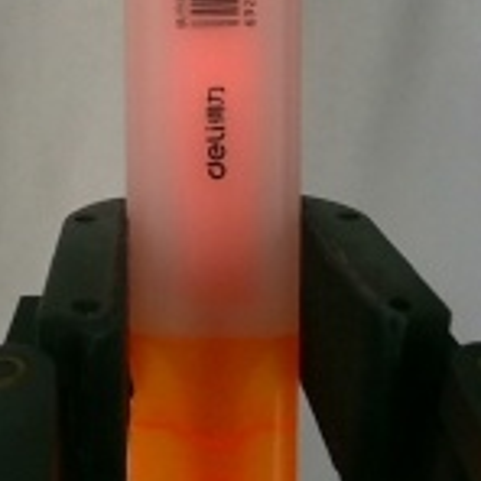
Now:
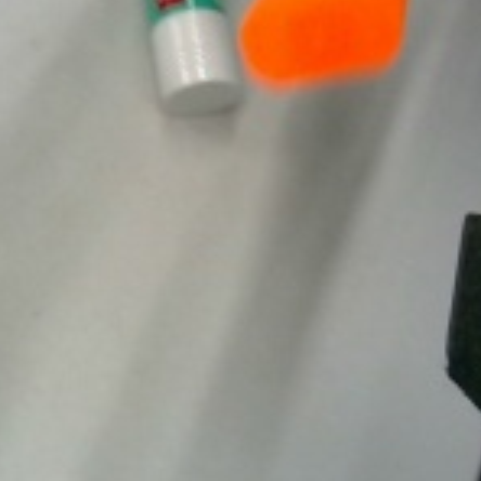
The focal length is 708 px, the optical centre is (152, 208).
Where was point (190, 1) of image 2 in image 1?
out of view
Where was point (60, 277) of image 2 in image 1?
[17, 156]
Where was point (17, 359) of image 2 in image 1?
out of view
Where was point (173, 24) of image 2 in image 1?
out of view
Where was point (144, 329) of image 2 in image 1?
hidden
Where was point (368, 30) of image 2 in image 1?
moved
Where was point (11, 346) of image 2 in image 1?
out of view
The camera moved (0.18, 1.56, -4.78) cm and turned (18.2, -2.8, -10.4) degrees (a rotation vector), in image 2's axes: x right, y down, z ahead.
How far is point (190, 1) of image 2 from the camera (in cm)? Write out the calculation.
Match in image 1: out of view, so can't triangulate
Depth ~ 22.4 cm
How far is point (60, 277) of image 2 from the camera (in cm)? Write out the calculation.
Match in image 1: (17, 156)
Lens distortion: small
With the camera's turn undone = (17, 156) rotated by (-18.2, 2.8, 10.4) degrees = (41, 362)
Parallax in y = 362 - 277 = 85 px
Pixels from centre = 362 - 208 = 154 px
Depth = (focal length * move down - pixels from centre * move ahead) / parallax = (708 * 1.56 - 154 * (-4.78)) / 85 = (1104.48 - (-736.12)) / 85 = 1840.6 / 85 = 21.7 cm
